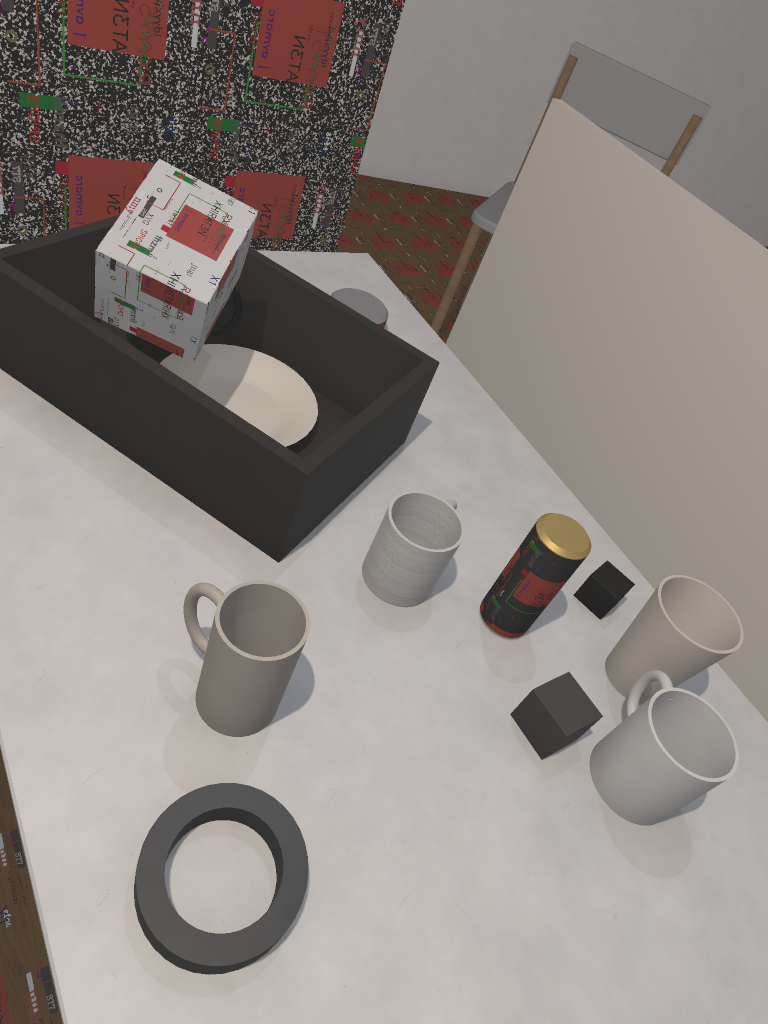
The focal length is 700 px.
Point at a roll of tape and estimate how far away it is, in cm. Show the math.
Position in the image: (160, 909)
Opposite edges: (145, 841), (295, 916)
Apparent size = √((295 − 145)² + (916 − 841)²) = 168 px
Real size ≈ 10.8 cm
Distance from the camera = focal length × real size / apparent size = 700 × 10.8 / 168 = 45.0 cm
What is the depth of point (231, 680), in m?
0.48
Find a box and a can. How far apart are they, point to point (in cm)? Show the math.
Box: at (172, 260), depth ≈ 62.5 cm
Can: at (535, 574), depth ≈ 62.2 cm
Offset in the image plane ≈ 42.8 cm
Depth offset = 62.5 − 62.2 = 0.3 cm
Distance = √(offset in the image plane² + depth offset²) = √(42.8² + 0.3²) = 42.8 cm
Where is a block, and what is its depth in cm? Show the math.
Position in the image: (555, 715)
Opposite edges: (525, 734), (585, 693)
Apparent size = √((585 − 525)² + (734 − 693)²) = 73 px
Real size ≈ 6.4 cm
Distance from the camera = focal length × real size / apparent size = 700 × 6.4 / 73 = 61.4 cm
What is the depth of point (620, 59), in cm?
307.5
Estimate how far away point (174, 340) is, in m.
0.68
